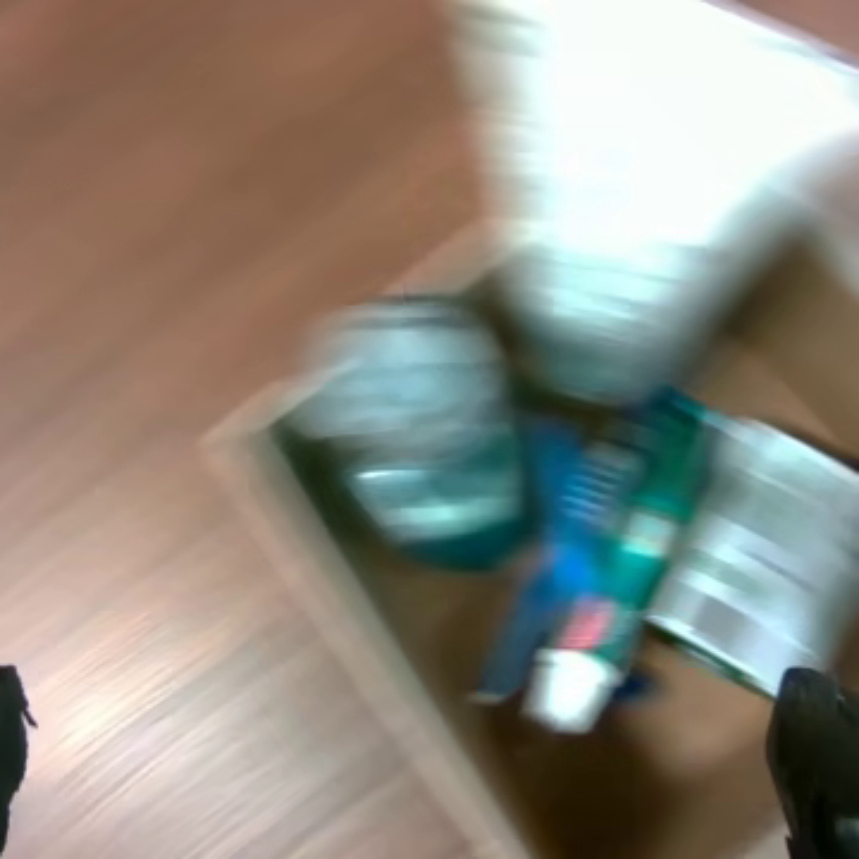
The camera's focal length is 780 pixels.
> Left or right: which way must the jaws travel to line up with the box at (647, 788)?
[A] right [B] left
[A] right
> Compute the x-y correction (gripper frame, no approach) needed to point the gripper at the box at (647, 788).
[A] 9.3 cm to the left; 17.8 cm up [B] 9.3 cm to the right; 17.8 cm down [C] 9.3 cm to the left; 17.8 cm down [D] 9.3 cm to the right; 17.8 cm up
[B] 9.3 cm to the right; 17.8 cm down
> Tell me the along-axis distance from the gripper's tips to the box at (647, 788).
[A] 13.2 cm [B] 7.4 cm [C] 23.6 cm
[A] 13.2 cm
